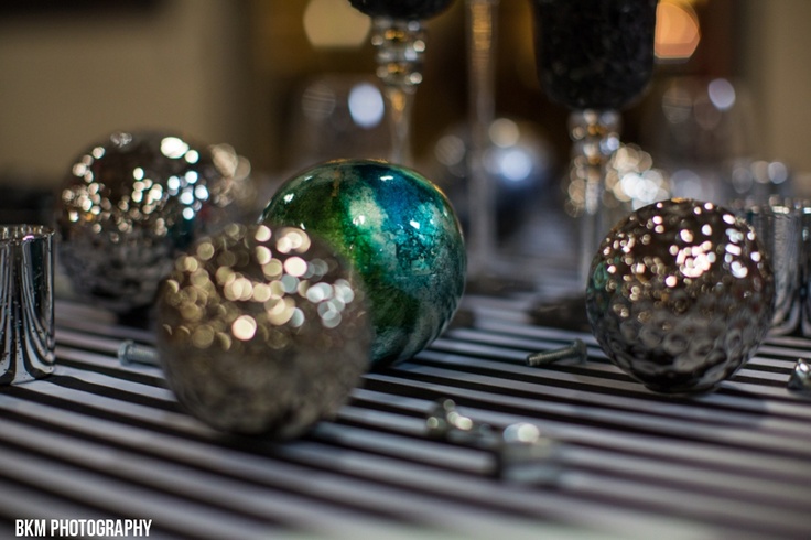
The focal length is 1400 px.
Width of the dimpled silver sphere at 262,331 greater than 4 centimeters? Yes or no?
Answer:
Yes
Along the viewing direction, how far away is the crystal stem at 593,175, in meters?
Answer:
0.864 meters
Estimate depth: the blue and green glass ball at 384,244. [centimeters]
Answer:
70.5 centimeters
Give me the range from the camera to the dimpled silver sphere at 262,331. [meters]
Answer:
0.600 meters
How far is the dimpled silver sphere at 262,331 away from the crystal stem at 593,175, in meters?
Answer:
0.330 meters
